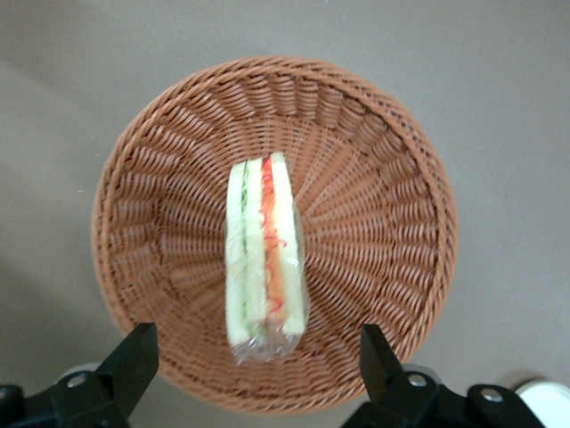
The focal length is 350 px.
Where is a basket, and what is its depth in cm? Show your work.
Location: (375, 201)
Edge pixels: (93, 235), (456, 235)
Span in the image = 456 − 93 = 363 px
True span ≈ 28.8 cm
Depth = focal length × true span ÷ span in the image = 350 × 28.8 ÷ 363 = 27.8 cm
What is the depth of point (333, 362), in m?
0.310
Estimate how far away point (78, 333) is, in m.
0.345
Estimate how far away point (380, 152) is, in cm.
29.0
